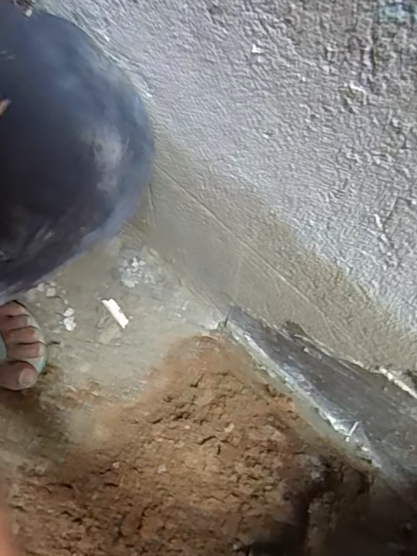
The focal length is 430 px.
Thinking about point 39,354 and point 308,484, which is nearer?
point 39,354

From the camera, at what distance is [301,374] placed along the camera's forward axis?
0.46 metres

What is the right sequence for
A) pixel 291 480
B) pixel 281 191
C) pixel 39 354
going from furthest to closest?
pixel 291 480 > pixel 39 354 > pixel 281 191

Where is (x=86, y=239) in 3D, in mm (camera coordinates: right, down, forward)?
(-81, -26, 289)

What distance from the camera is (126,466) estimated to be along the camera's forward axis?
2.048 ft

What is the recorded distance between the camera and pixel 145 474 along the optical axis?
24.94 inches

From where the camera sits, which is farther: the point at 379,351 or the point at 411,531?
the point at 411,531

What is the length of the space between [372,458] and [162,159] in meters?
0.39

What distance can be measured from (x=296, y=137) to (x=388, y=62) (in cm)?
6.3

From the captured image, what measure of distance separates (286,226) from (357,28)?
5.35 inches

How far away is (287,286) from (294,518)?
51.2cm

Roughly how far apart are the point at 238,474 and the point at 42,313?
38.4 centimetres

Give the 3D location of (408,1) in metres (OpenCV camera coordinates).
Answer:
(0.057, -0.079, 0.123)

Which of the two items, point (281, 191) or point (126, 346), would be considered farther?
point (126, 346)

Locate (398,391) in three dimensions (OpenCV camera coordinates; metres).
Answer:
(0.138, 0.083, 0.316)

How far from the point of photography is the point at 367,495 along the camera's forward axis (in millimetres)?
540

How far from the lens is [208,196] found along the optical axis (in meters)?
0.32

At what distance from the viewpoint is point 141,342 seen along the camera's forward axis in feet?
1.87

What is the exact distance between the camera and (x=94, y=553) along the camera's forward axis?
585 millimetres

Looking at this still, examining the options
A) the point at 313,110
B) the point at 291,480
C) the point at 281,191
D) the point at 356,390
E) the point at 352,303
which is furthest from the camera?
the point at 291,480

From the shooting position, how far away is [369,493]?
53.9 cm

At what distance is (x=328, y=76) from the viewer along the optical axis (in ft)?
0.53
